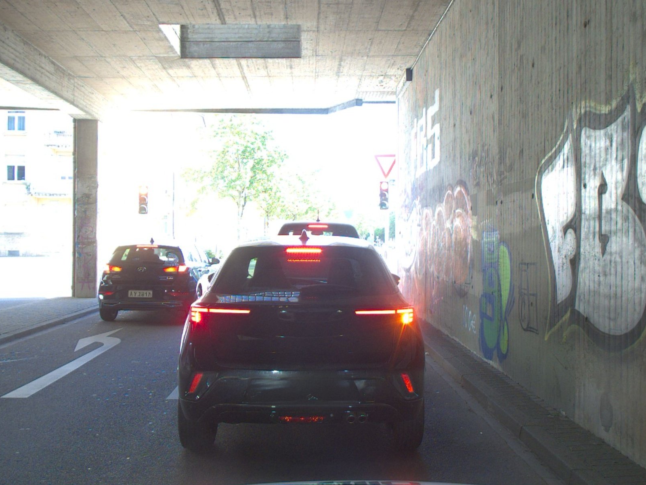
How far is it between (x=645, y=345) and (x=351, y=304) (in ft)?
6.40

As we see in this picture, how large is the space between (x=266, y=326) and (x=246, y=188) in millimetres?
54168

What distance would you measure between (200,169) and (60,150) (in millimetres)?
12905

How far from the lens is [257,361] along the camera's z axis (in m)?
4.21

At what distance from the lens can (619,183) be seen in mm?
4626

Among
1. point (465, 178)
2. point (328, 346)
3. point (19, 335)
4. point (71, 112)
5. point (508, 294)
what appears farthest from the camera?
point (71, 112)

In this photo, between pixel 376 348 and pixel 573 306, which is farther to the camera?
pixel 573 306

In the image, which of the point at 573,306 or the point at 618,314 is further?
the point at 573,306

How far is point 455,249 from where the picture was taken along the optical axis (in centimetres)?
977

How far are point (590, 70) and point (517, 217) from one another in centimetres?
204

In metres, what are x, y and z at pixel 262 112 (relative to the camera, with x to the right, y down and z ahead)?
(-1.64, -3.34, 17.60)

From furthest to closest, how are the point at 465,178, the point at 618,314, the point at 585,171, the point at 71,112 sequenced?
the point at 71,112 > the point at 465,178 > the point at 585,171 > the point at 618,314

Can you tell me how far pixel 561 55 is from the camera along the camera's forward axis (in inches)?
225

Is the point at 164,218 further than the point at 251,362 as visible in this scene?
Yes

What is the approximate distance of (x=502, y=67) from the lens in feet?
24.1

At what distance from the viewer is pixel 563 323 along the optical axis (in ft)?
18.3

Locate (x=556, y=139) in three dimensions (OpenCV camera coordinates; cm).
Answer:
(210, -88, 581)

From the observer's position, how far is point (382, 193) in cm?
1949

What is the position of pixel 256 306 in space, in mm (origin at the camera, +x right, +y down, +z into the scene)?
(-435, 402, 4269)

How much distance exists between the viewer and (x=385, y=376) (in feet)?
14.5

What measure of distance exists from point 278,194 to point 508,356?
53.7 m

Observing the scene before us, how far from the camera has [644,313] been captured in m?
4.28

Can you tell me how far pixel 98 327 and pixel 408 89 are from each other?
26.0 ft
